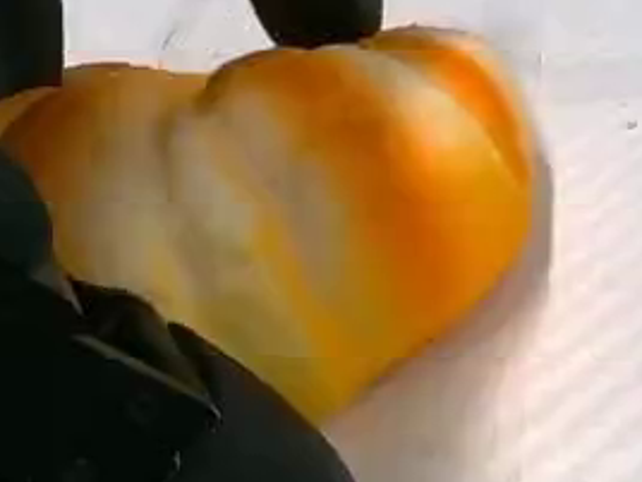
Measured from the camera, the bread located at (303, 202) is 0.13 metres away.
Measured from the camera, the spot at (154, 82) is 0.14 metres away.
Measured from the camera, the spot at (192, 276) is 0.13 metres away.
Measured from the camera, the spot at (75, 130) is 0.13 metres away.
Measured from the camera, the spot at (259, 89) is 0.13 metres away.
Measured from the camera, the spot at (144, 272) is 0.13 metres away.
